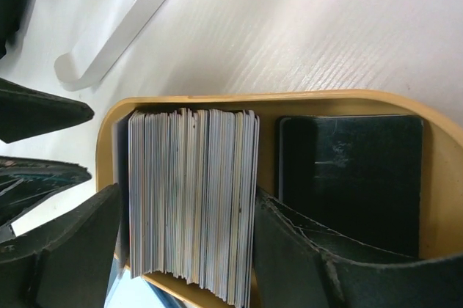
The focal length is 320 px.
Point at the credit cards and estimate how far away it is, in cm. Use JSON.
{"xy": [194, 198], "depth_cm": 15.0}
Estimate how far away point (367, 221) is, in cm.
12.4
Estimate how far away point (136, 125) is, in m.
0.155
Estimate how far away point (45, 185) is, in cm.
19.0
